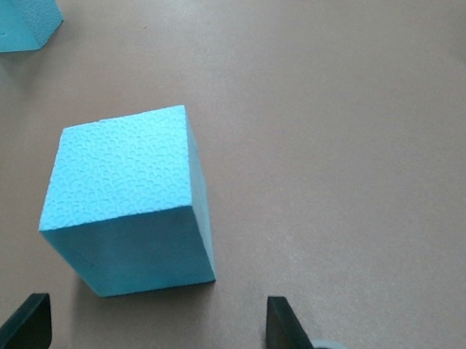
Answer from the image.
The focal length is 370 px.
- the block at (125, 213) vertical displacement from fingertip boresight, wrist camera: up 4.6 cm
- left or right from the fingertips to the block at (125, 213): left
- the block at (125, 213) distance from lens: 13.8 cm
